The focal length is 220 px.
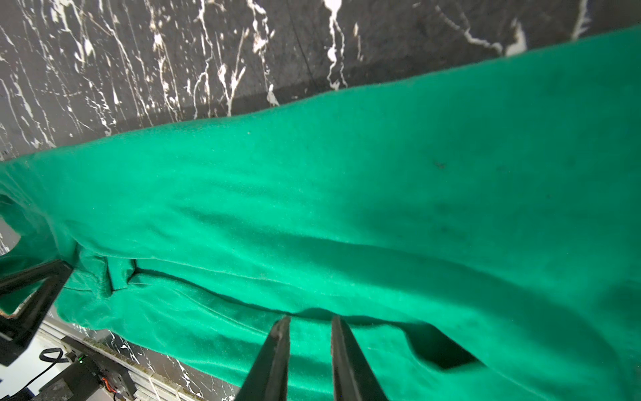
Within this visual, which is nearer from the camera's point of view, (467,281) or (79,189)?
(467,281)

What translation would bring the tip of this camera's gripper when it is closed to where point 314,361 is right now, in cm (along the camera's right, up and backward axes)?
(0.2, -5.8, -7.1)

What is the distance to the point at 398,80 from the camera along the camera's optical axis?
9.2cm

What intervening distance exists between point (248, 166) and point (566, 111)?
13.2cm

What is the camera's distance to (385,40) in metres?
0.091

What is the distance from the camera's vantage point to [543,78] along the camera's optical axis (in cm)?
7.5

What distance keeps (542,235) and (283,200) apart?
115mm

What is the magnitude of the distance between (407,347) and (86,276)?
0.339 metres

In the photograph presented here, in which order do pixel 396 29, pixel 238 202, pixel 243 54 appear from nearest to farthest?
pixel 396 29 < pixel 243 54 < pixel 238 202

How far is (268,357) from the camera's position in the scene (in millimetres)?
71

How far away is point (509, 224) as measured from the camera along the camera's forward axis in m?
0.092

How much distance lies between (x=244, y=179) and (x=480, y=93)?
4.53 inches

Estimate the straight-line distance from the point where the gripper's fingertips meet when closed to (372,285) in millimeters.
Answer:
42

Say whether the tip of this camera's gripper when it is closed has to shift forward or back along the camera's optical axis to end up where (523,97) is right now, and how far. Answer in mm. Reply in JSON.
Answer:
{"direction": "back", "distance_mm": 17}

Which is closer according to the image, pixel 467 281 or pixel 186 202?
pixel 467 281

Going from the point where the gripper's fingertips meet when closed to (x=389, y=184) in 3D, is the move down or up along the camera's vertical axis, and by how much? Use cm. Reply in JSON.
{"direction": "up", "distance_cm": 5.9}

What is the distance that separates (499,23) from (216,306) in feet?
0.734

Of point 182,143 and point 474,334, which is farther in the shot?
point 182,143

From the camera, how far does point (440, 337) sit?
12.2 cm

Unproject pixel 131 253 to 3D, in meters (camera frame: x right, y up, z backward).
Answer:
(-0.164, -0.043, -0.205)

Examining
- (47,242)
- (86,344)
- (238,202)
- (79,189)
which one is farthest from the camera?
(86,344)

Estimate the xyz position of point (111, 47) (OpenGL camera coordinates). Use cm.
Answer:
(-13.2, 9.6, -14.8)

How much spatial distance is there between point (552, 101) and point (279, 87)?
0.107m

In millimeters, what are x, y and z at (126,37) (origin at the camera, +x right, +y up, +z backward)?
(-116, 97, -140)

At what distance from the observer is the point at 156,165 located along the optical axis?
0.511ft

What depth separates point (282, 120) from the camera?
0.112 metres

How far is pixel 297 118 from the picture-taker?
109 millimetres
